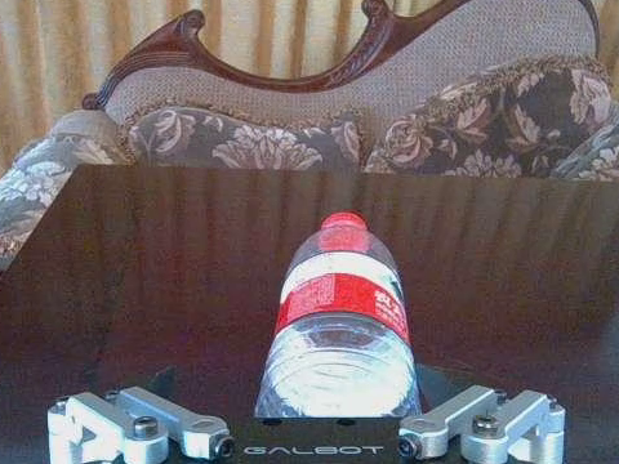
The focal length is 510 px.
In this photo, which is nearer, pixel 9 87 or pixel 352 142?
pixel 352 142

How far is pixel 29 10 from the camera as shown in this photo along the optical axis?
1.88m

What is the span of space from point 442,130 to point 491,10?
464 mm

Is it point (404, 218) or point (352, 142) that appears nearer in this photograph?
point (404, 218)

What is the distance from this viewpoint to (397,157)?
4.950 ft

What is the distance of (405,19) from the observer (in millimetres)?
1671

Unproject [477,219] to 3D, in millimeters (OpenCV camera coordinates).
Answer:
(159, -11, 497)

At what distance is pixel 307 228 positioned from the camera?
0.45 meters

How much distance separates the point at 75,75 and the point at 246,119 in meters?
0.97

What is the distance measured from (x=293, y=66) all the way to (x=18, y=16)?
1.08 meters

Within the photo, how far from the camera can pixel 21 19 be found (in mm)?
1884

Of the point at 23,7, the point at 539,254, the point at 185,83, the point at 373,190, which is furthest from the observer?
the point at 23,7

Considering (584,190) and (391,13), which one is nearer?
(584,190)

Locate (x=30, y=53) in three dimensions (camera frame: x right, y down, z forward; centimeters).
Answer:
(-109.7, -70.4, 194.3)

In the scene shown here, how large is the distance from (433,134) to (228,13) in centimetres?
102.5

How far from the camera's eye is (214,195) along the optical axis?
49.1 cm

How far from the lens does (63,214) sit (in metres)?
0.43

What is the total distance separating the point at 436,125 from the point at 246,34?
95.6cm

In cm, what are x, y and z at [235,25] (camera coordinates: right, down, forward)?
(-29.6, -82.1, 203.4)

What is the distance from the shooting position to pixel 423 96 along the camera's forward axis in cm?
166.4

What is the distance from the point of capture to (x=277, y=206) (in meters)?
0.48

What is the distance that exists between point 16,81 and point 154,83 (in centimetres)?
85.4

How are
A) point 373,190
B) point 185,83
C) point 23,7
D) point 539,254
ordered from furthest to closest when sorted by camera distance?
point 23,7, point 185,83, point 373,190, point 539,254
